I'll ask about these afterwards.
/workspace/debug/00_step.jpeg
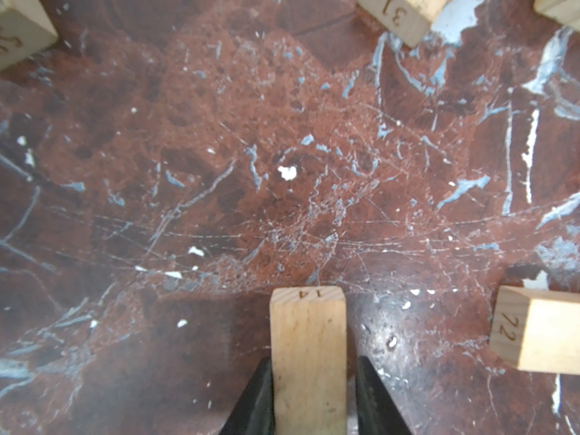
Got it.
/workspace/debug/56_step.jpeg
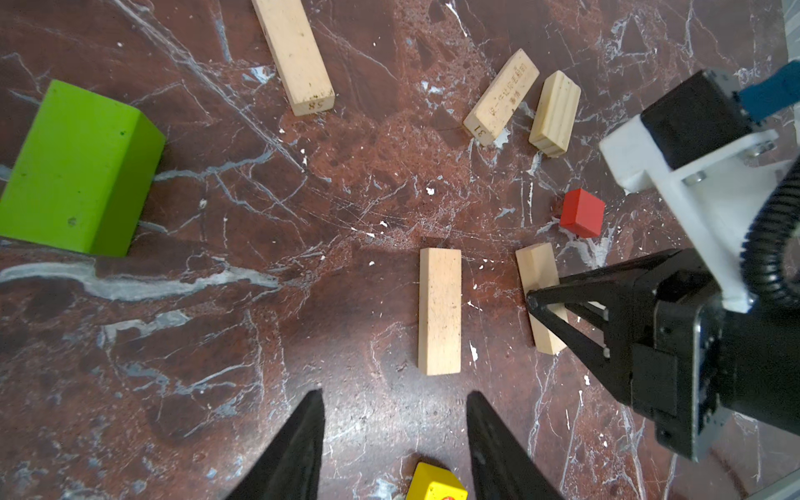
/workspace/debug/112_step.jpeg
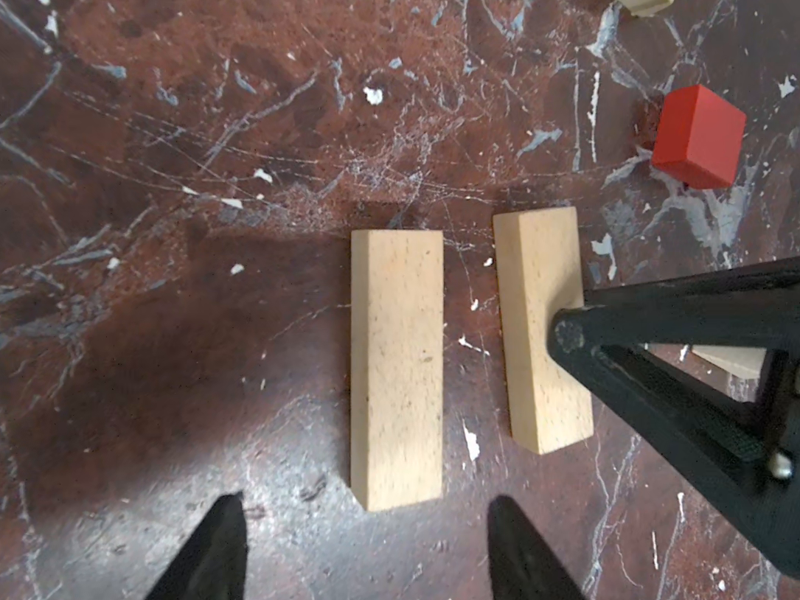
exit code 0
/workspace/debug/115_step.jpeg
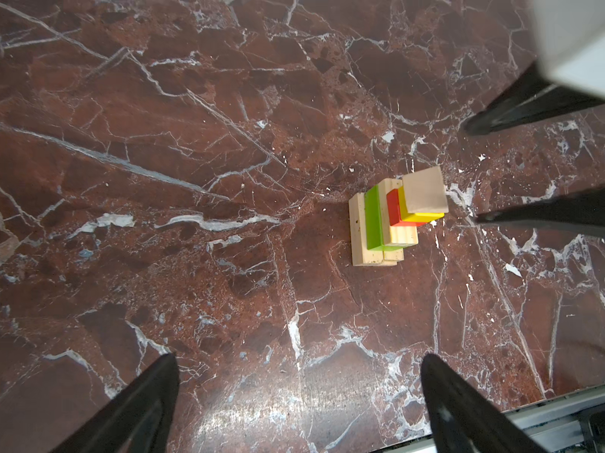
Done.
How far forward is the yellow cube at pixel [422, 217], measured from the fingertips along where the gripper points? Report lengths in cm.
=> 13.2 cm.
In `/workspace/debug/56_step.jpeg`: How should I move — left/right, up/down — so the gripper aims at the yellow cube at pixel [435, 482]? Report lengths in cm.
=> Right 2.3 cm, down 10.4 cm.
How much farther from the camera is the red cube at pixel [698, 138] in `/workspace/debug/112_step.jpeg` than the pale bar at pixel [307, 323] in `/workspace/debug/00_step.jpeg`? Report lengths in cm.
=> 11.0 cm.
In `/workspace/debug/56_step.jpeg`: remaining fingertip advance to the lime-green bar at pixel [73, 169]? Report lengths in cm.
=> 5.7 cm.
